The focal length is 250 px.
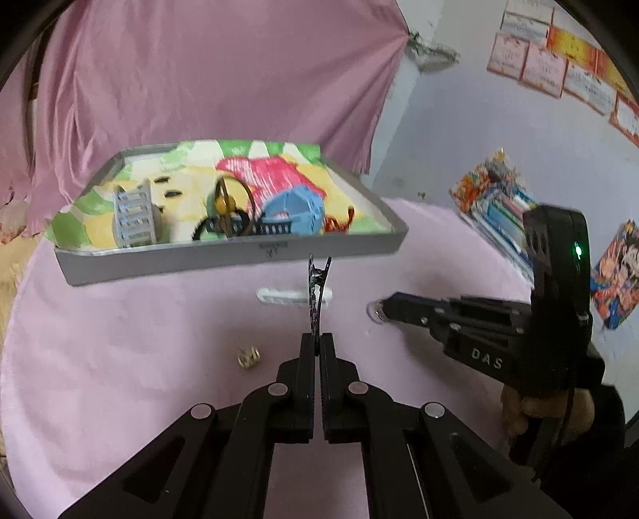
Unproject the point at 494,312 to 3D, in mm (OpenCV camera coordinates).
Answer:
(141, 27, 155)

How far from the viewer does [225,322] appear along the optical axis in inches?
6.10

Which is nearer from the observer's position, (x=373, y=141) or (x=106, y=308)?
(x=106, y=308)

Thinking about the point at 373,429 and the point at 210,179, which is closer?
the point at 373,429

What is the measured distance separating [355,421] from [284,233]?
0.592 ft

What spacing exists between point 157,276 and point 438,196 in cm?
126.5

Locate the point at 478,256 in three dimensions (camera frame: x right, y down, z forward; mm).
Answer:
(301, -40, 381)

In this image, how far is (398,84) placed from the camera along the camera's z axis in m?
0.99

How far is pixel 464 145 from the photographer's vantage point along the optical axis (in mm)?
894

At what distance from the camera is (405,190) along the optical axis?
127.7 centimetres

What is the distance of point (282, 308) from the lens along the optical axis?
17.9cm

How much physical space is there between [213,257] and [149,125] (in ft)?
2.76

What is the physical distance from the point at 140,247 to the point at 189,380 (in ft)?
0.30

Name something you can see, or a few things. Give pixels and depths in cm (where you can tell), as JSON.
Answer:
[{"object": "black comb clip", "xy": [260, 230]}, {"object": "grey cuff", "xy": [134, 220], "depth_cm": 13.6}, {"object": "ring", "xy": [374, 313]}, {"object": "grey box", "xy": [240, 260], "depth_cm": 18.7}, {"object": "blue clip", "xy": [296, 210]}, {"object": "thin black hair clip", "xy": [318, 294]}]

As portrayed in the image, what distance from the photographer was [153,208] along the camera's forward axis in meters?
0.18

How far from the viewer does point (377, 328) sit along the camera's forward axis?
7.55 inches

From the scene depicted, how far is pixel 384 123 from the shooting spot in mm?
1157

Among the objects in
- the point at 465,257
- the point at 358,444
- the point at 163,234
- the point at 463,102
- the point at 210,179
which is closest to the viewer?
the point at 358,444
